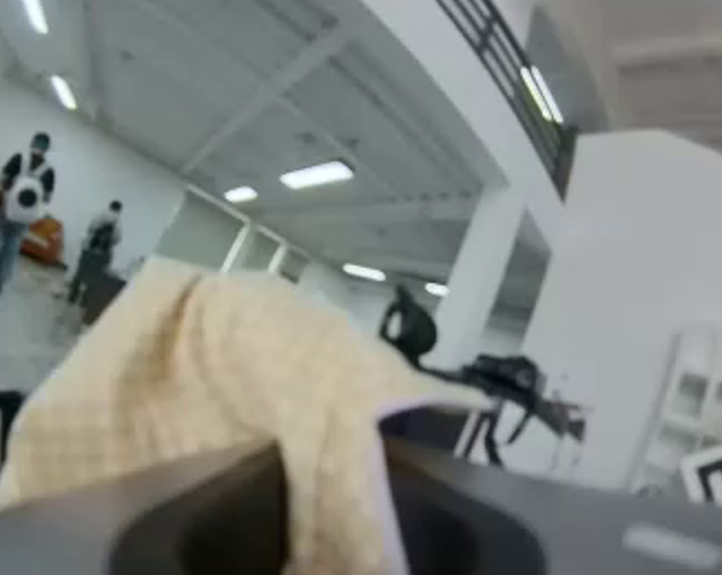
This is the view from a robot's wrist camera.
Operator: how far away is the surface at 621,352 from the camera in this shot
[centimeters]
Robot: About 225.0 centimeters.
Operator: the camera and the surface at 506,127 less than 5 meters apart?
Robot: Yes.
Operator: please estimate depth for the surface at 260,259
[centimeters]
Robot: About 595.8 centimeters.
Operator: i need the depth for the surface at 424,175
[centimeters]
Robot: About 308.4 centimeters.
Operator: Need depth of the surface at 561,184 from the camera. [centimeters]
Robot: About 305.7 centimeters.
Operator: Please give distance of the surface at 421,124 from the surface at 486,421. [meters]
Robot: About 2.048 meters.
